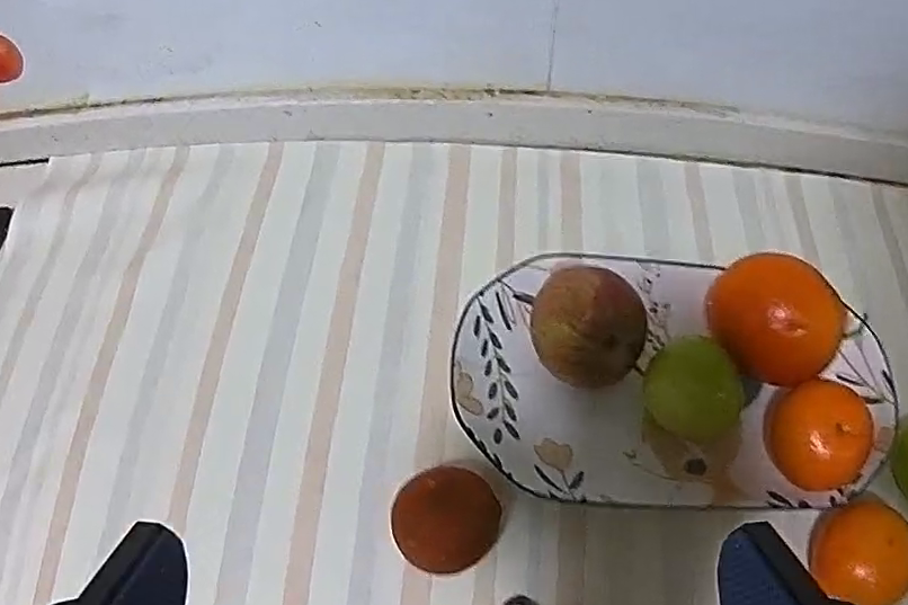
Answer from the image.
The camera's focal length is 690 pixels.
Hey, how wide's the brown round fruit at (446,513)? Measure in cm. A rough figure will do.
Answer: Approximately 5 centimetres
What's the spatial distance between the brown round fruit at (446,513) and the striped cloth at (208,340)? Measure in cm. A rough figure will do.
Answer: Approximately 20 centimetres
The brown round fruit at (446,513) or the plate, which one's closer?
Answer: The brown round fruit
